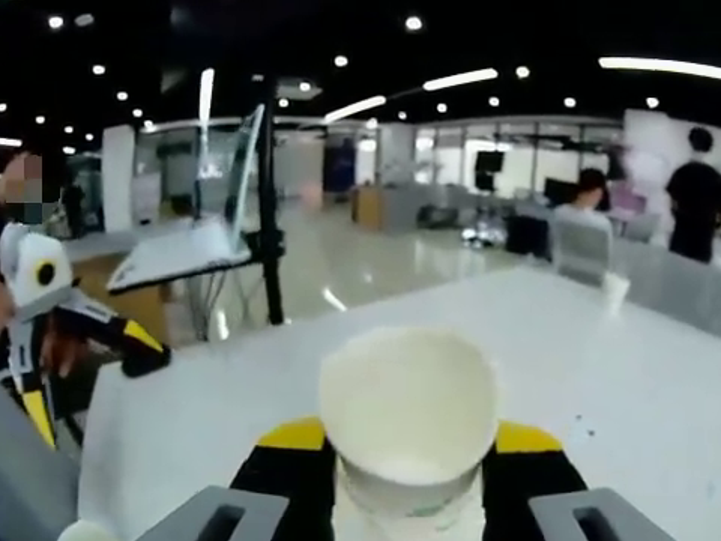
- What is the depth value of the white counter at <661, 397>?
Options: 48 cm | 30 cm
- 30 cm
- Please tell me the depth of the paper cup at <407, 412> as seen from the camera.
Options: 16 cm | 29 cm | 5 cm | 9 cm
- 9 cm
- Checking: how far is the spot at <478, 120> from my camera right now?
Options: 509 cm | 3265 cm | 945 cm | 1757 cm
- 509 cm
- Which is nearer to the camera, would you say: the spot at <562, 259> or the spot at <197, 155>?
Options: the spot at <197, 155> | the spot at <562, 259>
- the spot at <562, 259>
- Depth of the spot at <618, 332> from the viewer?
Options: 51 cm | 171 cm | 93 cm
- 51 cm
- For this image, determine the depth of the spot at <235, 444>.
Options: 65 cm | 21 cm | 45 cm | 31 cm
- 31 cm
